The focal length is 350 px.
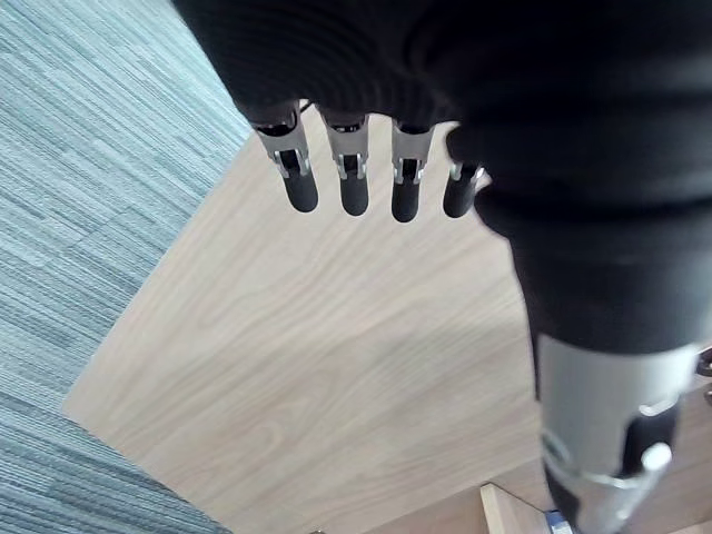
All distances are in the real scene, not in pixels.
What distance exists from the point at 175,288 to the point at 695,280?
34.2cm

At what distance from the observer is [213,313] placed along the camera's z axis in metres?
0.32

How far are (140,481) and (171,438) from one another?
0.15 metres

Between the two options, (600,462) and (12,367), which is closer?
(600,462)

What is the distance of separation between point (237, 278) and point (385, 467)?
237mm

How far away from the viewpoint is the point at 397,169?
147 mm

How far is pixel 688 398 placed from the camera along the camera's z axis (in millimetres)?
266

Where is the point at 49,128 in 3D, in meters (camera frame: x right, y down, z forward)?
(-0.607, -0.306, 0.671)

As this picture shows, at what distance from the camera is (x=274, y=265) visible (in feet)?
0.94

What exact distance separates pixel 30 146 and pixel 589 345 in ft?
2.93

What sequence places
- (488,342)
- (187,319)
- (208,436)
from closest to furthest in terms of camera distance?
1. (488,342)
2. (187,319)
3. (208,436)

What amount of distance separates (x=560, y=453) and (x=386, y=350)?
21.9 cm

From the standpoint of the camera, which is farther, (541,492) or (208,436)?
(208,436)

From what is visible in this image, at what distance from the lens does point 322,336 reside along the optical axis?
0.998 ft

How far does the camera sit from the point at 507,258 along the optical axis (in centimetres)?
24.3

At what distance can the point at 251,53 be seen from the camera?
0.211 ft

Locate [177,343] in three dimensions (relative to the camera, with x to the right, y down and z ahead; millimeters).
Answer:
(-181, 55, 341)

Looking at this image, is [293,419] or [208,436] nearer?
[293,419]

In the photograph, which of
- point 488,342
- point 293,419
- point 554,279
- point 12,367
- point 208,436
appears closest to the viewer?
point 554,279

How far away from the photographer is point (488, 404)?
11.52 inches

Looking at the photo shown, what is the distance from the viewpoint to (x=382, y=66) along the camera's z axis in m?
0.06

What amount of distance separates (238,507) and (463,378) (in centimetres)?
35.2

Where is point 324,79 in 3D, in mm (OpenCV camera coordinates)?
(-8, -40, 67)
